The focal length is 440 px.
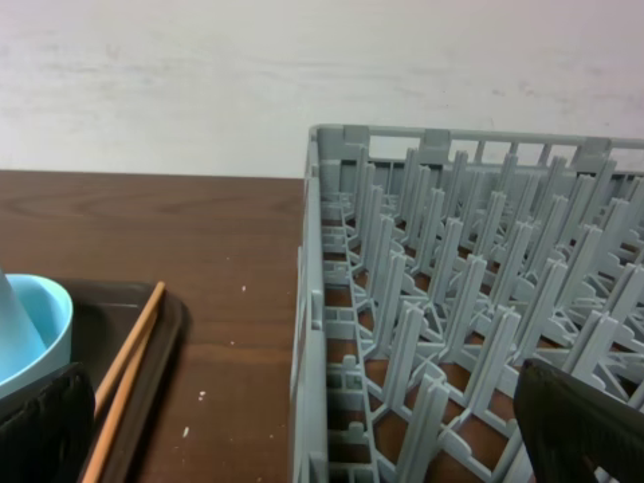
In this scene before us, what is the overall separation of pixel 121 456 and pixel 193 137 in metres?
0.430

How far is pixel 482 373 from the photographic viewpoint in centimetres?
26.8

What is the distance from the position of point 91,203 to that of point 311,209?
1.099 feet

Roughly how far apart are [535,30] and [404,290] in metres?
0.386

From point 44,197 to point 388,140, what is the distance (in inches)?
16.67

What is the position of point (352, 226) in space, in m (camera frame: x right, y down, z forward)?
(0.033, -0.017, 0.490)

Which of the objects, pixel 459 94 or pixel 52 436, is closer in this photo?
pixel 52 436

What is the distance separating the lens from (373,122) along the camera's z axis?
58.4 cm

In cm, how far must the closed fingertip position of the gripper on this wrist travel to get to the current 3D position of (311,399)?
8.6

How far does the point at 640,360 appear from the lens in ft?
1.086

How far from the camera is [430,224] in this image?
411mm

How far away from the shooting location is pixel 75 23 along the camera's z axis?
19.68 inches

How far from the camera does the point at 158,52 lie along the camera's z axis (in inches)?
20.59

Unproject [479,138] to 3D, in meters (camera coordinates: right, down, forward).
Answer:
(0.182, -0.119, 0.517)

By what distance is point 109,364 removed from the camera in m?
0.303

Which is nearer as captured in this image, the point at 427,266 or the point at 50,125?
the point at 427,266

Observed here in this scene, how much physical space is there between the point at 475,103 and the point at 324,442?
53.1 centimetres

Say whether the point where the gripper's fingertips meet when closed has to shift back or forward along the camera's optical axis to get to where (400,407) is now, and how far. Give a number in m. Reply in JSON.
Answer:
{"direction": "forward", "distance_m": 0.181}

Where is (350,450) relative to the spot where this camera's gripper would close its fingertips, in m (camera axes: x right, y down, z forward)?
(0.023, 0.085, 0.156)

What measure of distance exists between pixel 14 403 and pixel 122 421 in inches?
8.87

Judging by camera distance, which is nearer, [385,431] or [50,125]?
[385,431]

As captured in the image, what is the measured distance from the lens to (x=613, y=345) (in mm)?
351

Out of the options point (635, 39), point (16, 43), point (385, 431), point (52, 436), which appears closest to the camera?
point (52, 436)

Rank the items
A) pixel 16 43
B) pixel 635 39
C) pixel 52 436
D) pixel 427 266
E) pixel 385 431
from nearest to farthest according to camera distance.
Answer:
pixel 52 436
pixel 385 431
pixel 427 266
pixel 16 43
pixel 635 39

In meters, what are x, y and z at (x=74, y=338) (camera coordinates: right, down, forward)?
(-0.189, 0.074, 0.320)

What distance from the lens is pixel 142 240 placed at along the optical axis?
0.452 m

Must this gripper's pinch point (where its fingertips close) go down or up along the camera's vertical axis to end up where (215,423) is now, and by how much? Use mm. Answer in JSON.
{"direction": "down", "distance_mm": 82}
